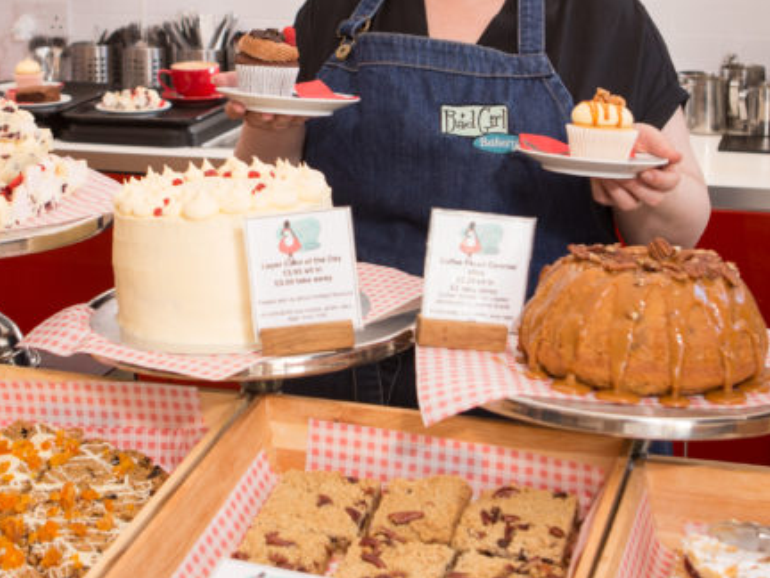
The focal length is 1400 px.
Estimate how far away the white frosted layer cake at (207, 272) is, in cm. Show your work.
Opposite edges: (115, 205), (331, 205)
Real size ≈ 27.2 cm
Apparent size = 331 - 115 = 216 px
Distance = focal length * real size / apparent size = 1400 * 27.2 / 216 = 176.3 cm
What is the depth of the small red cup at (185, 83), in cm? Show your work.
Opposite edges: (160, 74), (218, 74)
Real size ≈ 18.4 cm
Apparent size = 218 - 160 = 58 px
Distance = focal length * real size / apparent size = 1400 * 18.4 / 58 = 444.1 cm
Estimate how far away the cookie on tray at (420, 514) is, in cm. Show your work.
Opposite edges: (373, 510), (464, 510)
Real size ≈ 10.6 cm
Apparent size = 464 - 373 = 91 px
Distance = focal length * real size / apparent size = 1400 * 10.6 / 91 = 163.1 cm
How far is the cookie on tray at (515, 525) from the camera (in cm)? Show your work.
Opposite edges: (460, 516), (575, 532)
Real size ≈ 13.3 cm
Apparent size = sqrt((575 - 460)^2 + (532 - 516)^2) = 116 px
Distance = focal length * real size / apparent size = 1400 * 13.3 / 116 = 160.5 cm
